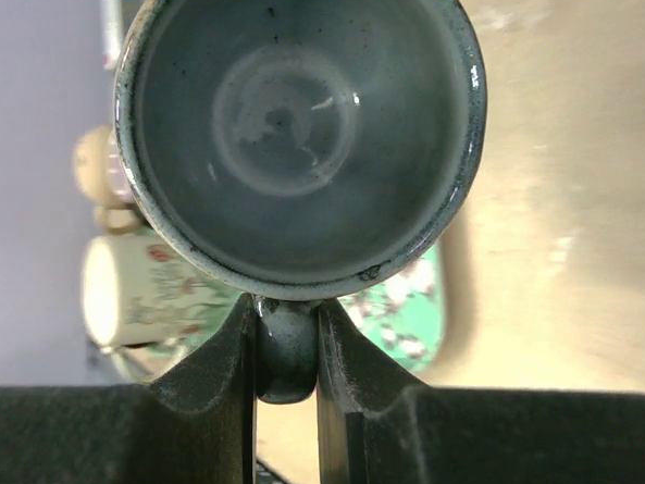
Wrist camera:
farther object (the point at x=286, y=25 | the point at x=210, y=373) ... point at x=286, y=25
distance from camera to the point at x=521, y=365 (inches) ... 10.3
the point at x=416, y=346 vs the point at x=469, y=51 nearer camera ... point at x=469, y=51
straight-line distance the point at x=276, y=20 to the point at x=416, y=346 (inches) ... 9.3
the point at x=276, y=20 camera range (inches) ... 4.4
